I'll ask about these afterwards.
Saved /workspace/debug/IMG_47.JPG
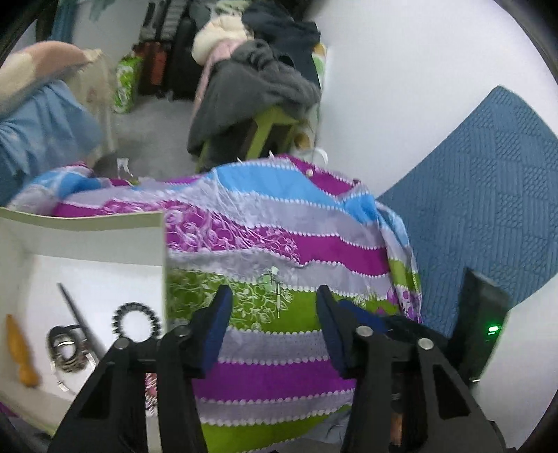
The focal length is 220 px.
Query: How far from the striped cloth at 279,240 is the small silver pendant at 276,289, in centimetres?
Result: Approximately 7.4 cm.
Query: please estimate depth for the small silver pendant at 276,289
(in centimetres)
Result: Approximately 27.6 cm.
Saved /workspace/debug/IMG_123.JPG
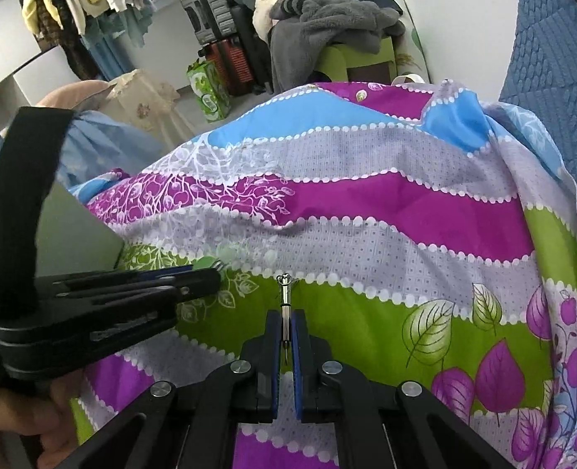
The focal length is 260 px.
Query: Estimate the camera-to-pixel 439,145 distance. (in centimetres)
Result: 19.8 cm.
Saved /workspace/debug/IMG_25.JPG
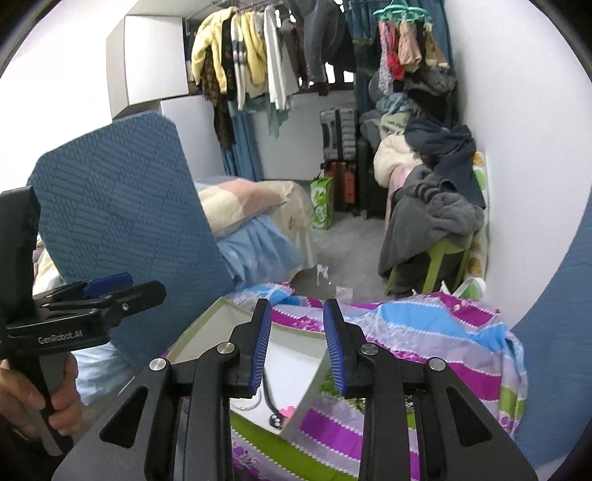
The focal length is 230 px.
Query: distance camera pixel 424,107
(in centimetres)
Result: Approximately 109.4 cm.
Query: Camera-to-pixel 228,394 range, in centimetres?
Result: Roughly 6.3 cm from the viewpoint.
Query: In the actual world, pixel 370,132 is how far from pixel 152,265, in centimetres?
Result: It comes to 152.9 cm.
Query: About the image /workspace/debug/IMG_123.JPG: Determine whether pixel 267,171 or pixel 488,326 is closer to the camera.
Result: Looks like pixel 488,326.
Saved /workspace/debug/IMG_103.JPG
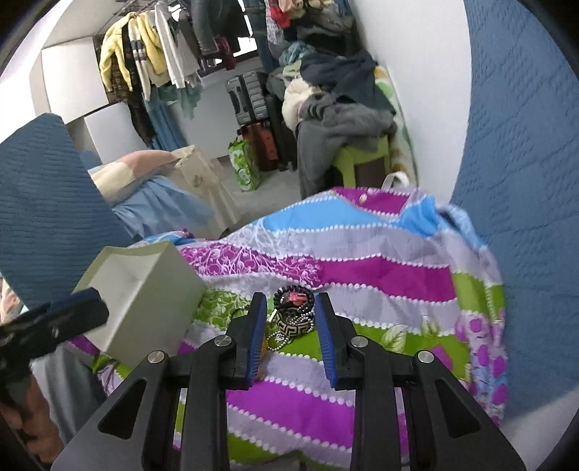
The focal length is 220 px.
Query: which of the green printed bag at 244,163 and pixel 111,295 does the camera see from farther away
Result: The green printed bag at 244,163 is the more distant one.
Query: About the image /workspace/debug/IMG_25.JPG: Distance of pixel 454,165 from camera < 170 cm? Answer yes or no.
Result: Yes.
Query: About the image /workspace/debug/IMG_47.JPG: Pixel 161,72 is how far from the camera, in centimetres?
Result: Depth: 100.3 cm.
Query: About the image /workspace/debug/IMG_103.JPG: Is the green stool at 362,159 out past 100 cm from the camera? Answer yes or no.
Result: No.
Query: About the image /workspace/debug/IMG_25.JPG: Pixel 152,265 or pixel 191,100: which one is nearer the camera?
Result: Pixel 152,265 is closer.
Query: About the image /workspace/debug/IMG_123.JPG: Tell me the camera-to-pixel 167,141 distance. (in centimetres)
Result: It's roughly 77.5 cm from the lens.
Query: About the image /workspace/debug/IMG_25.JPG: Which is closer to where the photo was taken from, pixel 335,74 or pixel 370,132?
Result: Pixel 335,74 is nearer.
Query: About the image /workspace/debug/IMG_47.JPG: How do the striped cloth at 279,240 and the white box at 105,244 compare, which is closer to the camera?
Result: The white box is closer to the camera.
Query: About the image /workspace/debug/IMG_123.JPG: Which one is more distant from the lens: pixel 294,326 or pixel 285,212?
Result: It's pixel 285,212.
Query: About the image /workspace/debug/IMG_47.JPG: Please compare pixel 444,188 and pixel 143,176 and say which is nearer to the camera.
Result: I'd say pixel 444,188.
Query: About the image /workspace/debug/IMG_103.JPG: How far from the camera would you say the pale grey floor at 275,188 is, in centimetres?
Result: Close to 153.7 cm.
